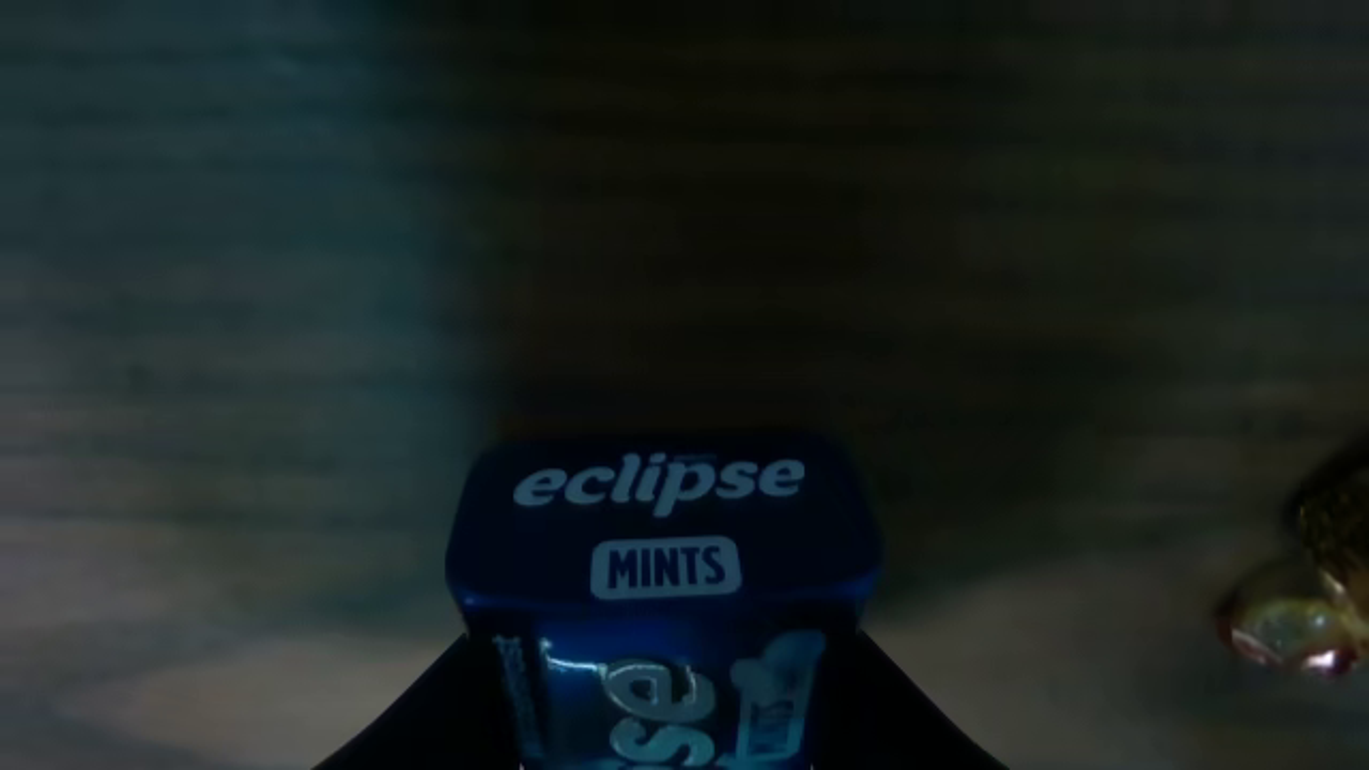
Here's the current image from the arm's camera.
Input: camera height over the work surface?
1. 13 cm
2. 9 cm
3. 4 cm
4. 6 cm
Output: 4.
